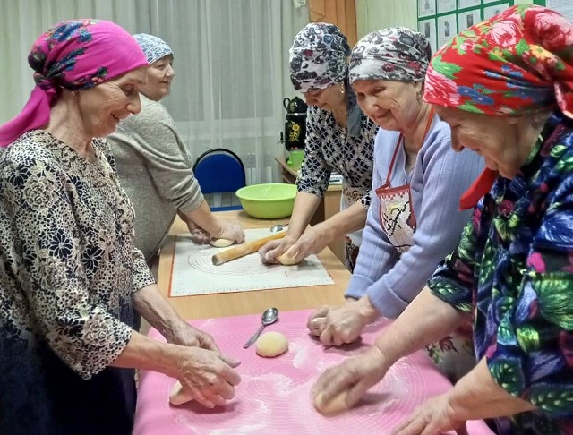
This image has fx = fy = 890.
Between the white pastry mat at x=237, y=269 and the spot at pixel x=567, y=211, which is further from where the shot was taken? white pastry mat at x=237, y=269
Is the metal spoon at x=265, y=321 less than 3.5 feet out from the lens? nope
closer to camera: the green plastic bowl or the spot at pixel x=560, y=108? spot at pixel x=560, y=108
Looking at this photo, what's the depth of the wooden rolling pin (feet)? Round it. 11
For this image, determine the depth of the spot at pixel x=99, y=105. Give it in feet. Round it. 8
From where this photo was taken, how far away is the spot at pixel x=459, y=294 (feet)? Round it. 7
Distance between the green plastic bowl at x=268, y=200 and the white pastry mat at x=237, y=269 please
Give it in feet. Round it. 2
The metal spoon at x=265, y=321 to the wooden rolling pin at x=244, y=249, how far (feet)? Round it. 2
